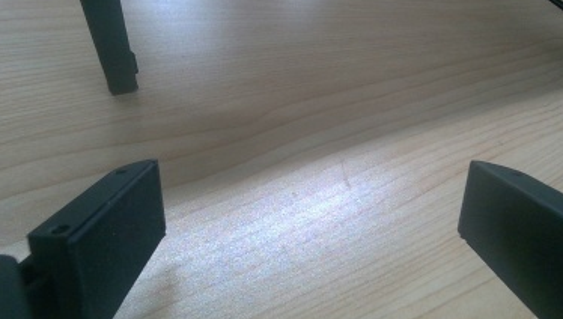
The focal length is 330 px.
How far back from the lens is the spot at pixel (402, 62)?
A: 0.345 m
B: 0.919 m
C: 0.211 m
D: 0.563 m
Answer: C
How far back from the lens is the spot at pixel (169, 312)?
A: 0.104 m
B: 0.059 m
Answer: A
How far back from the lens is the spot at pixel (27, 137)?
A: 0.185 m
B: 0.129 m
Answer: B
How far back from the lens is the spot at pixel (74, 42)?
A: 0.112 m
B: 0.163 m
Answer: B
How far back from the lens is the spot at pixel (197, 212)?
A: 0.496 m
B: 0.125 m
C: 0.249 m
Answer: B
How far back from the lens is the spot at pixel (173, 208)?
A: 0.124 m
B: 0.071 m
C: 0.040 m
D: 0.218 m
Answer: A
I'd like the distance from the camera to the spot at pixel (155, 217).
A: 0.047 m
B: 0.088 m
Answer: B
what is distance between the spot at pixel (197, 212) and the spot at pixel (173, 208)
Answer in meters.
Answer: 0.009 m
